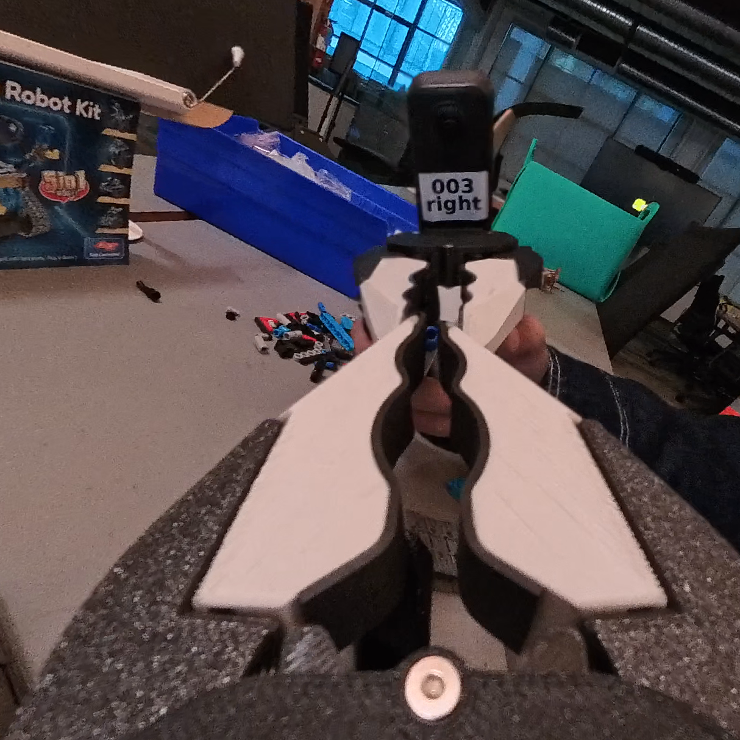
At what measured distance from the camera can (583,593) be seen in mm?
61

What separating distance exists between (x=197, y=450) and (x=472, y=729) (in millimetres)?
266

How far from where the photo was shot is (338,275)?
1.896 ft

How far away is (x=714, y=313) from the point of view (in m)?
3.88

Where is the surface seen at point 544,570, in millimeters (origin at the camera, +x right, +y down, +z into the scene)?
(24, 28, 65)

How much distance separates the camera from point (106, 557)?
0.22 m

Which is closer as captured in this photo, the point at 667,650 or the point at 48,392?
the point at 667,650

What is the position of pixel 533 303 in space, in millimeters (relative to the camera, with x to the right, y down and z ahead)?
(357, -144, 1013)

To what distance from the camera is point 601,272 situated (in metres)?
1.35

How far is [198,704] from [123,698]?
0.01 m

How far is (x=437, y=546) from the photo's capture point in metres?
0.27

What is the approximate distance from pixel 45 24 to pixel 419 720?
0.44 meters

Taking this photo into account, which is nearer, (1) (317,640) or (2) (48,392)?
(1) (317,640)

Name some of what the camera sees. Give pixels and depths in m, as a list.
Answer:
- tabletop (13,392): 0.281 m

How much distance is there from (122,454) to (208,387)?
8.2 centimetres

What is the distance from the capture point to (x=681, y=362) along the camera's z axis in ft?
14.51

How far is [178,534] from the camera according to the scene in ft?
0.25
